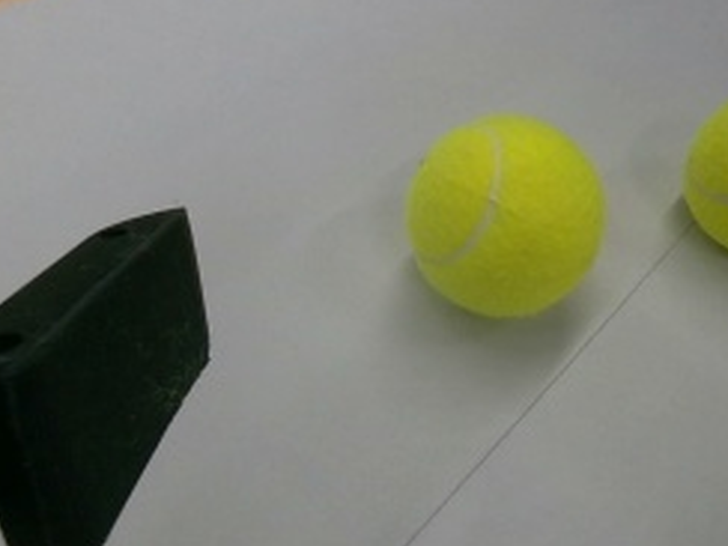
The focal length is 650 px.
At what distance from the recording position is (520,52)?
0.323m

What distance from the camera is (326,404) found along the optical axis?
21.0 cm

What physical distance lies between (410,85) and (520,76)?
0.056 meters

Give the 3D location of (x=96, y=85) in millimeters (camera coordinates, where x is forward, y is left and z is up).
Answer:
(298, 113, 80)

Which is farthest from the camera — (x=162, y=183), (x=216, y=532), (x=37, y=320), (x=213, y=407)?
(x=162, y=183)

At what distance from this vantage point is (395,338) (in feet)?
0.738

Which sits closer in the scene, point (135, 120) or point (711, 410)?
point (711, 410)

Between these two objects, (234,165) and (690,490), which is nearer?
(690,490)

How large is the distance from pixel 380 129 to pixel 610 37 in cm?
14.8

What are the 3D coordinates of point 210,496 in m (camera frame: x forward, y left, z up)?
(0.193, 0.044, -0.065)

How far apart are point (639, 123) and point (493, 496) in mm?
197

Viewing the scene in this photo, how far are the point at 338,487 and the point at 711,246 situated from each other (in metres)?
0.180

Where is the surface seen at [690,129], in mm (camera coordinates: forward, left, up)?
(295, -157, 69)

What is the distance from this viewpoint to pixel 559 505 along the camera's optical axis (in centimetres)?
19.1

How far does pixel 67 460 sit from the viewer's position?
0.069 m

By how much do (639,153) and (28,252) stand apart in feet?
0.821

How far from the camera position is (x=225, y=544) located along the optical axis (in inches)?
7.28

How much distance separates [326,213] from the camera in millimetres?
257

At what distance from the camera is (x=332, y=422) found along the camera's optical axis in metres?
0.207

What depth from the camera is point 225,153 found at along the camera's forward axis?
0.901 feet

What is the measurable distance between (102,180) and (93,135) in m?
0.026

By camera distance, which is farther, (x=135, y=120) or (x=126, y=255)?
(x=135, y=120)

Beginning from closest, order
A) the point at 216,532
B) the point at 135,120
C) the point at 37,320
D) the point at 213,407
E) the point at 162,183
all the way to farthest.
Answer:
the point at 37,320, the point at 216,532, the point at 213,407, the point at 162,183, the point at 135,120
